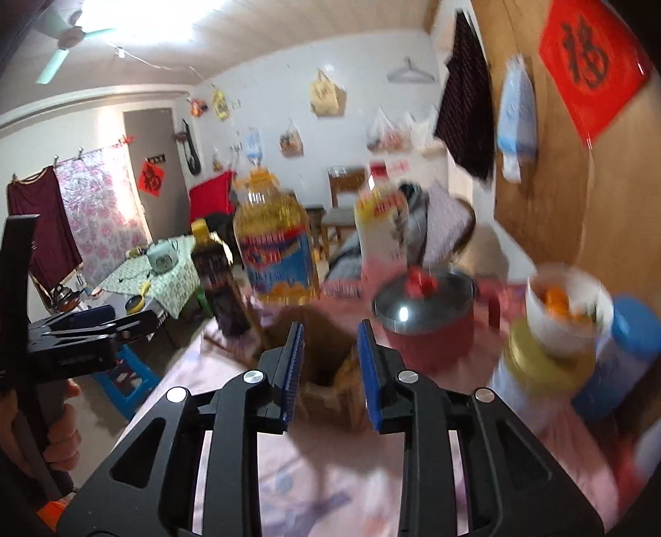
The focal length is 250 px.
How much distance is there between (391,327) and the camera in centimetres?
34.8

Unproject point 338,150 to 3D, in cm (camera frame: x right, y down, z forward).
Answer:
(7.4, -109.5, 227.0)

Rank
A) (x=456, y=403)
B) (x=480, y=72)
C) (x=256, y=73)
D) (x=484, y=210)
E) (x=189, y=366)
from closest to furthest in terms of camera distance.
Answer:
(x=456, y=403), (x=189, y=366), (x=480, y=72), (x=484, y=210), (x=256, y=73)

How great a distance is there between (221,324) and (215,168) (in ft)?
8.883

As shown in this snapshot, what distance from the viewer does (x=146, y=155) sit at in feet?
6.672

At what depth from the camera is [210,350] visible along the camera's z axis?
19.80 inches

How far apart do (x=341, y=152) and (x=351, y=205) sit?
1.792 feet

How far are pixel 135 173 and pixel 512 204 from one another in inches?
119.82

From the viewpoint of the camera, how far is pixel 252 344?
1.702 feet

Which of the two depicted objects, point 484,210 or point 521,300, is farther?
point 484,210

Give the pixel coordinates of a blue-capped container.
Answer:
(620, 355)

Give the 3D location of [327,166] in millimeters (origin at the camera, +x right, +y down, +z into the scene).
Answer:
(-38, -969, 2377)

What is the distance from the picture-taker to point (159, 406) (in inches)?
2.22

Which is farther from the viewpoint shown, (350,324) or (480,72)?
(480,72)

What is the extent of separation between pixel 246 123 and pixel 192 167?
884 millimetres

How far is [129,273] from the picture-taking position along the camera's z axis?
158.3 cm

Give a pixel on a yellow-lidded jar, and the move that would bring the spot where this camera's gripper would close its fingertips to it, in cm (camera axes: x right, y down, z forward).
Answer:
[533, 368], offset (20.5, 6.9, 5.2)

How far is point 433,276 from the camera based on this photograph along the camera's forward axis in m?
0.388

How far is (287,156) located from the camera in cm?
241.1
